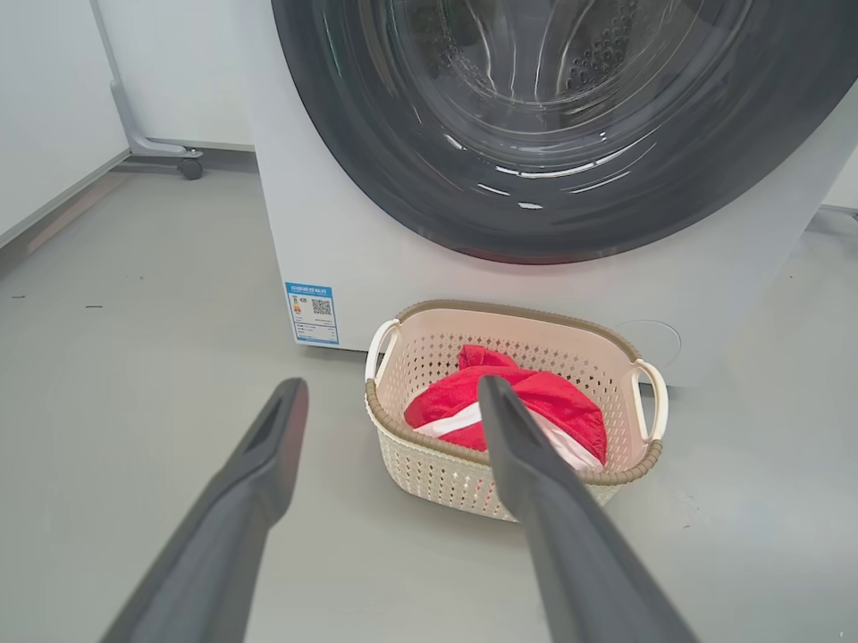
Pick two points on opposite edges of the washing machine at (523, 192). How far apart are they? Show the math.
Physical size ≈ 53.9 cm
Edges: (264, 192), (825, 192)
Size in pixels = 825 - 264 = 561 px
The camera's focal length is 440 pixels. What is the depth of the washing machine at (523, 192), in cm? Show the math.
Distance = focal length × physical size / size in pixels = 440 × 53.9 / 561 = 42.3 cm
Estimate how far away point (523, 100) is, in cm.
40.4
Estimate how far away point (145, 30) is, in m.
0.944
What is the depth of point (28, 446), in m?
0.530
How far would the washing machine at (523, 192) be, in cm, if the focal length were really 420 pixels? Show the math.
Distance = focal length × physical size / size in pixels = 420 × 53.9 / 561 = 40.4 cm
